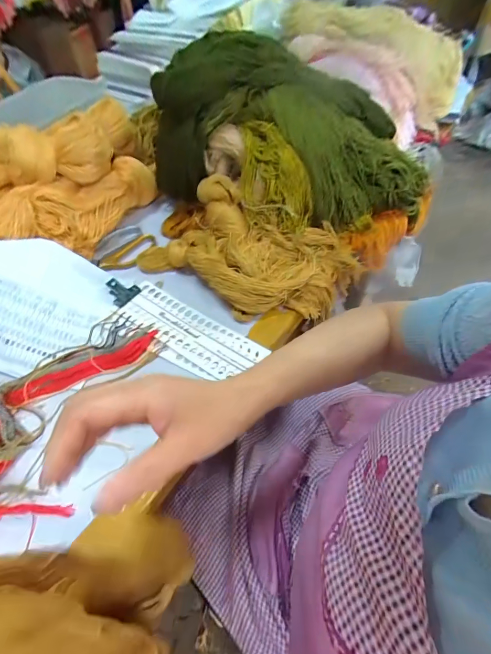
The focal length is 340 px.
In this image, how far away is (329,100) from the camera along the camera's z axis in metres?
0.57

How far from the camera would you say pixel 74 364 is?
1.550ft

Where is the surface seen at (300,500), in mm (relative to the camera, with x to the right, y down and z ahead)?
(67, 212, 417)

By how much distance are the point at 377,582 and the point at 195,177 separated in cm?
61.0

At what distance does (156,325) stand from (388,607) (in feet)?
1.38

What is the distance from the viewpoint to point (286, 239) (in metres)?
0.57

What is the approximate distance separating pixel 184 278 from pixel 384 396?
0.38 metres

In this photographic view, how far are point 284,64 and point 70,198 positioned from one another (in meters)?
0.42

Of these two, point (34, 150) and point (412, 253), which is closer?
point (34, 150)

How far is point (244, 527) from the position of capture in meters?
0.45

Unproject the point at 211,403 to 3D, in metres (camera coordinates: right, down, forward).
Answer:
(-0.024, 0.054, 0.241)

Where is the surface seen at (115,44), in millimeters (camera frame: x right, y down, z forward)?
(-366, -796, 965)

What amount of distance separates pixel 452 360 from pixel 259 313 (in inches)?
10.54

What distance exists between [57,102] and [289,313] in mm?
950

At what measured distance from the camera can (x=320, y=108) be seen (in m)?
0.57

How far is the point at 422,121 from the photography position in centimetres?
77.9

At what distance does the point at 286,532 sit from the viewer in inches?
16.18

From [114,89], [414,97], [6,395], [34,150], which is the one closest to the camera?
[6,395]

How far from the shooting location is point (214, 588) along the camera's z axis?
1.481 feet

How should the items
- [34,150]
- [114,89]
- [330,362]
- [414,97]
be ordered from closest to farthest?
1. [330,362]
2. [34,150]
3. [414,97]
4. [114,89]

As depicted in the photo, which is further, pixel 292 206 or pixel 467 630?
pixel 292 206

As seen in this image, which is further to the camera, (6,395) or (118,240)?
(118,240)

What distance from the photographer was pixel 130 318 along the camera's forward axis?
0.53 metres
